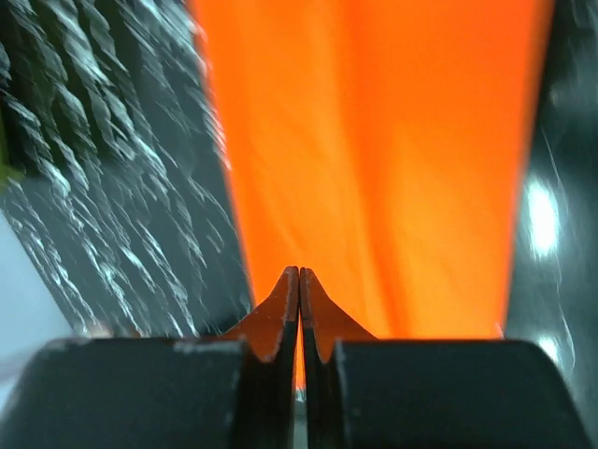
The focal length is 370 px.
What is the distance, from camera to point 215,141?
30.8 cm

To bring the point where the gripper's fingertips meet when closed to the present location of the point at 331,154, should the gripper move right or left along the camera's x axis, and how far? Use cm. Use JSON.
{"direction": "right", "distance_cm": 2.1}

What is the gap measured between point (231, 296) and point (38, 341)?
546mm

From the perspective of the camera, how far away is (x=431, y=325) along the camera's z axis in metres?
0.28

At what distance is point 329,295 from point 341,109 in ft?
0.51

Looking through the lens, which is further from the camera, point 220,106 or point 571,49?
point 220,106

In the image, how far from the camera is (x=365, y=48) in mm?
211

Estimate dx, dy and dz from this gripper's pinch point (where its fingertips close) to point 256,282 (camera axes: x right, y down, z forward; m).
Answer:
(-0.043, 0.033, 0.206)

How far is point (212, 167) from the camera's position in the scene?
0.32 meters

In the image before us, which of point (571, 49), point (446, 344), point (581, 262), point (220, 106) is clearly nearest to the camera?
point (446, 344)

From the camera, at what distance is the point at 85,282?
56.5 centimetres

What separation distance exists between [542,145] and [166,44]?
275 mm

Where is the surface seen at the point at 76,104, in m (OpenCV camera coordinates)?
(-0.237, -0.130, 0.379)

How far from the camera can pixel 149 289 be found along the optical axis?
18.70 inches

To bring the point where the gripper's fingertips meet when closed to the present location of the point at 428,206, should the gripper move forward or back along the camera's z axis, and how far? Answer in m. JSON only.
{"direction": "forward", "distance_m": 0.086}

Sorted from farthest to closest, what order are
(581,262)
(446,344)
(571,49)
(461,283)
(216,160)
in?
(216,160) → (461,283) → (581,262) → (571,49) → (446,344)

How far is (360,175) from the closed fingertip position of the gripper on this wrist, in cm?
12.2

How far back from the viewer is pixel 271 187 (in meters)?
0.29

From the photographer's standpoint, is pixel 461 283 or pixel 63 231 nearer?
pixel 461 283

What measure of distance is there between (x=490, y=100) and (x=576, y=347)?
17.1 centimetres

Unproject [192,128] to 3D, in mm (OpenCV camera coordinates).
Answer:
(-95, -86, 314)

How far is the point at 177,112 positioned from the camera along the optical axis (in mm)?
314

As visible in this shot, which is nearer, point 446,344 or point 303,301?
point 446,344

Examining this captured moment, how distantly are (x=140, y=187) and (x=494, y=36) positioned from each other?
343 mm

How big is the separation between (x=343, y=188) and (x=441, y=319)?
4.77 inches

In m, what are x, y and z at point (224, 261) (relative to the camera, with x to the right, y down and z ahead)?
(-0.080, 0.034, 0.373)

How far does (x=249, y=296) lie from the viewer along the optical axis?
37.9cm
